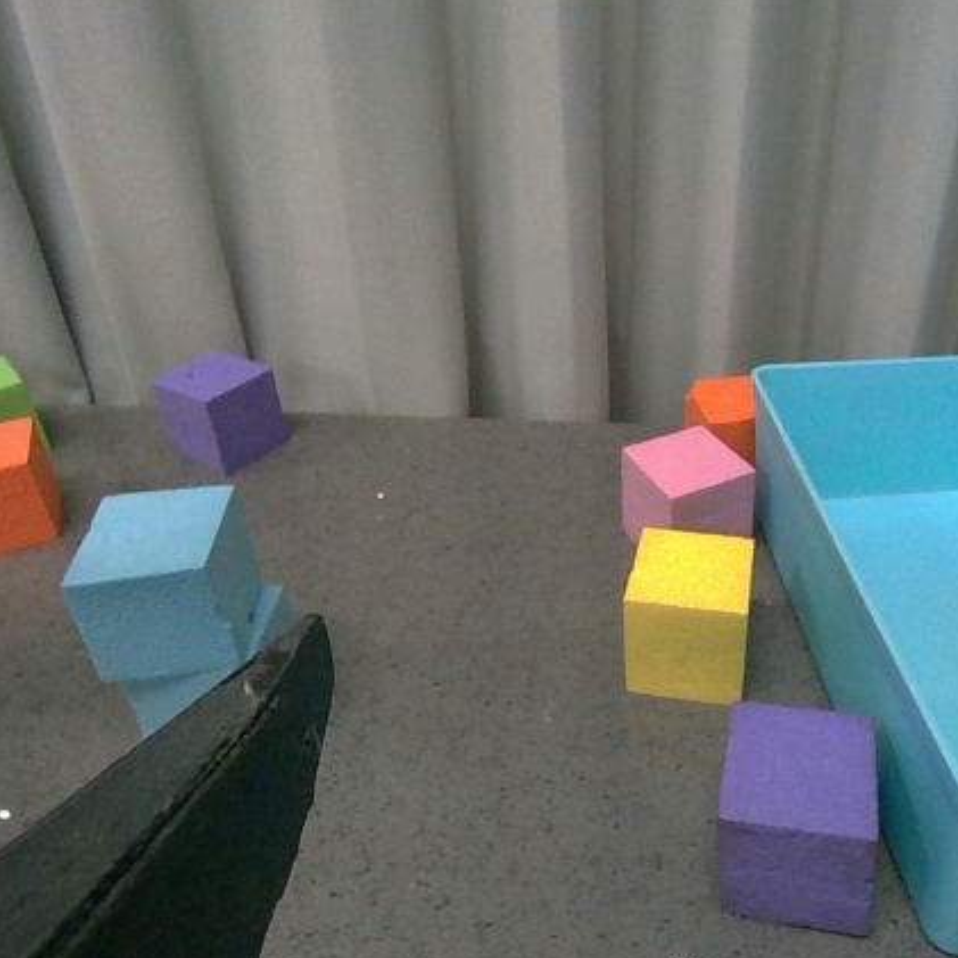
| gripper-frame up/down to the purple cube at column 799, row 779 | Down: 219 mm. |
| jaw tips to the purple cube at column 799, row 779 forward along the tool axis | 160 mm. |
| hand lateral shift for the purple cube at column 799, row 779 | Right: 64 mm. |
